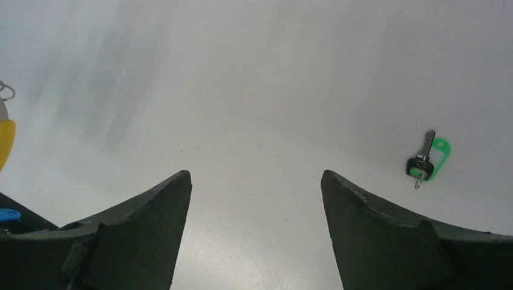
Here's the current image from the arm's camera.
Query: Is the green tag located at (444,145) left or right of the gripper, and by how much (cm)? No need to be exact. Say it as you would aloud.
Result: Right by nineteen centimetres
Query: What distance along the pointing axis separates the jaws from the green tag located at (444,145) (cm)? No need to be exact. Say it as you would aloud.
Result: Eight centimetres
